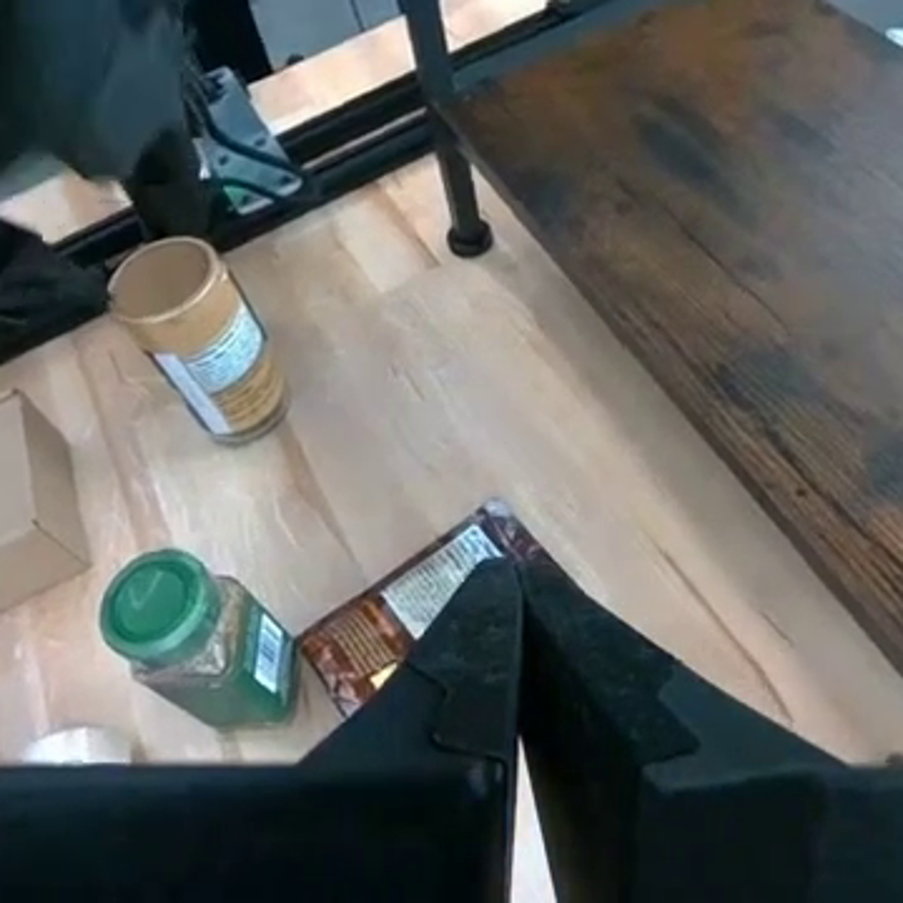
How far away does the tan-lidded jar near (181, 309) sit from the point where this was shot (millimeters)? Digits only.
Answer: 390
Set the gripper width for the tan-lidded jar near (181, 309): how wide is it (millimeters)? Digits only.
Answer: 56
What would a ruler say the tan-lidded jar near (181, 309) is, lengthwise (millimeters)? Digits only.
Answer: 121
